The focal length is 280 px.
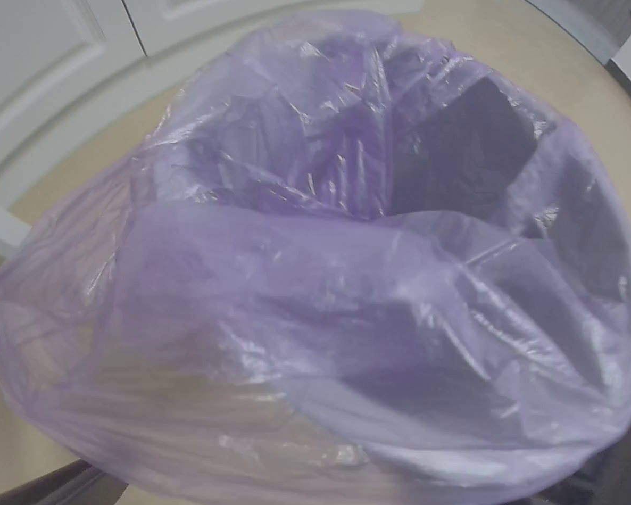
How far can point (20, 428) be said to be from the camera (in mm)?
194

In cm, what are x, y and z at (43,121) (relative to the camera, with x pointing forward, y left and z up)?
(29.9, 41.1, 24.4)

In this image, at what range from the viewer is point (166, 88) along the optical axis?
1.499 ft

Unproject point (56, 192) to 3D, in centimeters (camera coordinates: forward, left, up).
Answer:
(35.1, 43.2, 13.1)

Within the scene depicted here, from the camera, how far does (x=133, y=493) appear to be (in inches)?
7.69

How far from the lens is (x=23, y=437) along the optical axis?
0.190 metres

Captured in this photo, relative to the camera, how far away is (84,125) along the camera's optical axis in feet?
1.230

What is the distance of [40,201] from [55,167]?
0.074 metres

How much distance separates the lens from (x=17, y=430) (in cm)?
19.1

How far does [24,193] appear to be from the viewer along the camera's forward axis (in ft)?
1.129

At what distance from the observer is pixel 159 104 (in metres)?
0.441

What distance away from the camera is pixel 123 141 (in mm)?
401

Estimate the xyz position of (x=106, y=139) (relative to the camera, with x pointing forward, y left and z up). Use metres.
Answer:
(0.401, 0.356, 0.224)
